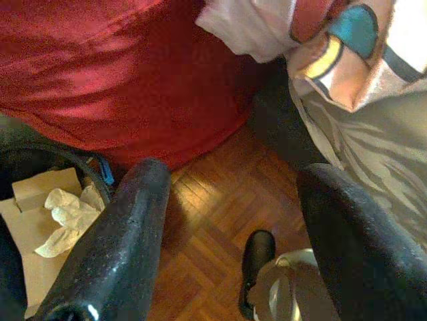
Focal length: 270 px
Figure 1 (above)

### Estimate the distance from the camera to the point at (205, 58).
The point at (205, 58) lies at roughly 37.2 cm from the camera.

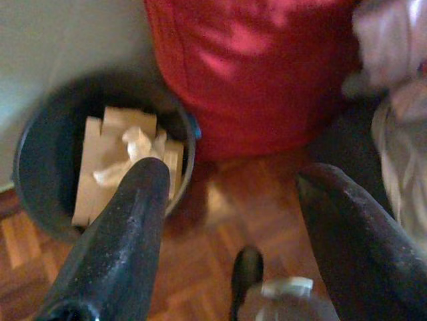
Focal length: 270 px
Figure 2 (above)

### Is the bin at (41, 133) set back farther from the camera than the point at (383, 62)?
Yep.

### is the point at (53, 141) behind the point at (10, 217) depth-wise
Nope.

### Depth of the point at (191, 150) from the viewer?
The z-distance from the camera to the point at (191, 150) is 44.6 cm.

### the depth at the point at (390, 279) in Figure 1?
The range from the camera to the point at (390, 279) in Figure 1 is 5.5 cm.

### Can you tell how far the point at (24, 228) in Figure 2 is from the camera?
Seen from the camera, the point at (24, 228) in Figure 2 lies at a depth of 70.1 cm.

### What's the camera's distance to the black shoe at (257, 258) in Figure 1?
The depth of the black shoe at (257, 258) in Figure 1 is 59.4 cm.

